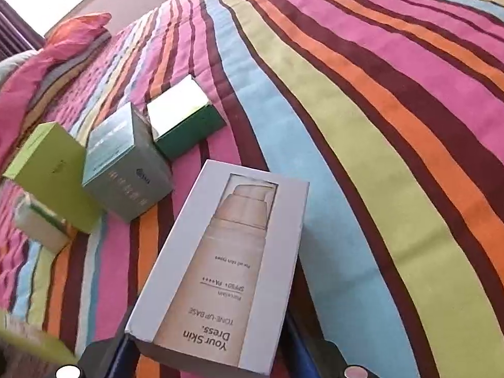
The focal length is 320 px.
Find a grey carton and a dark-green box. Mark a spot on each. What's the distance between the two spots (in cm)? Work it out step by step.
Grey carton: at (223, 270), depth ≈ 10.3 cm
Dark-green box: at (187, 115), depth ≈ 22.1 cm
Offset in the image plane ≈ 10.1 cm
Depth offset = 22.1 − 10.3 = 11.8 cm
Total distance = √(offset in the image plane² + depth offset²) = √(10.1² + 11.8²) = 15.5 cm
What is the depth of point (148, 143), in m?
0.219
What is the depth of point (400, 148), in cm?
14.1
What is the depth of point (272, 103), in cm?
21.8
